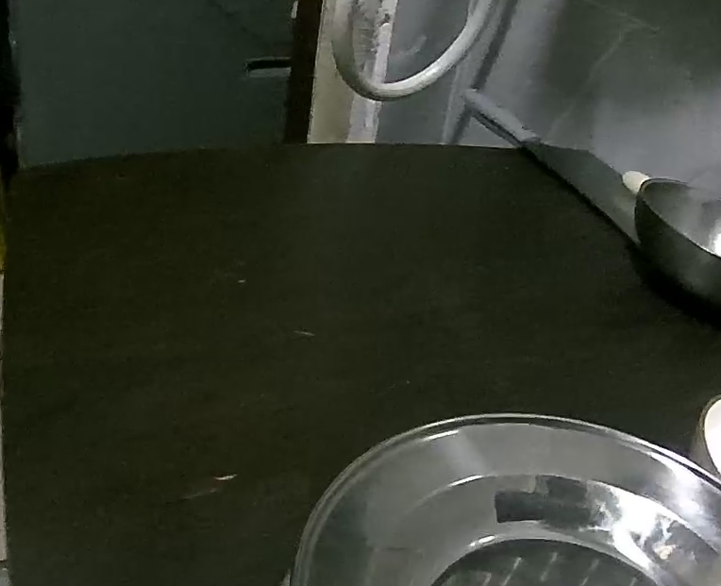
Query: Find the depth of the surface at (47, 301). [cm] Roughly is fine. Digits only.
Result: 33
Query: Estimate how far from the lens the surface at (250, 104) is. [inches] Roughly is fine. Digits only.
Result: 45
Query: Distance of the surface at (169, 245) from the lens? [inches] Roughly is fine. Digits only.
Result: 15
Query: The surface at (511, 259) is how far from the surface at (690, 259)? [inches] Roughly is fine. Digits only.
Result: 4
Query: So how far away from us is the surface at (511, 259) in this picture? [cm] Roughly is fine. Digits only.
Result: 43
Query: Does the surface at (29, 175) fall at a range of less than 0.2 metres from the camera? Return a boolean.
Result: false
